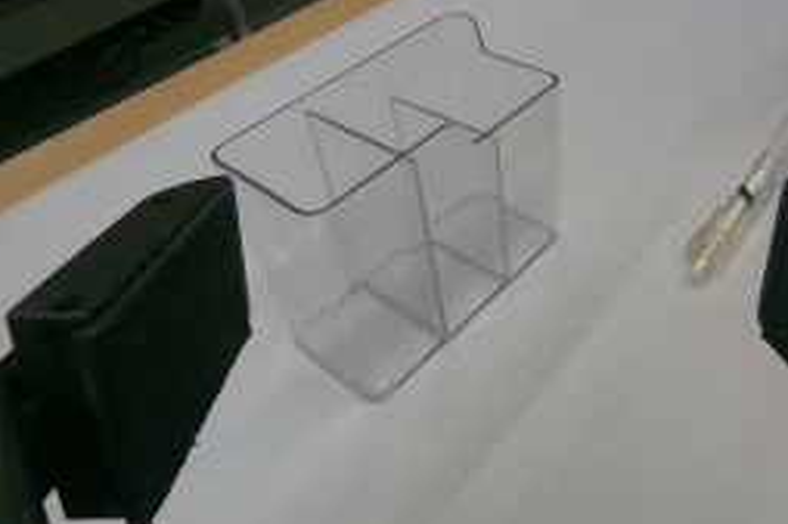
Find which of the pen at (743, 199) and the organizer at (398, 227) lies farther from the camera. The pen
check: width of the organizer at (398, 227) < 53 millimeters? No
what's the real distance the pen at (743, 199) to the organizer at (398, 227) 18.5 centimeters
